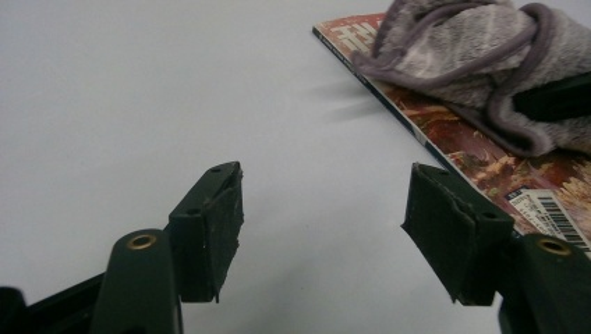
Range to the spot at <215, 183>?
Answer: 3.3 inches
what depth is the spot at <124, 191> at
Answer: 5.9 inches
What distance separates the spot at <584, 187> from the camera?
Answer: 6.8 inches
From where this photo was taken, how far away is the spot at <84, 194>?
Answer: 5.7 inches
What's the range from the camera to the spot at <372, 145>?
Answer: 7.3 inches
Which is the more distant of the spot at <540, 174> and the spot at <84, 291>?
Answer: the spot at <540, 174>
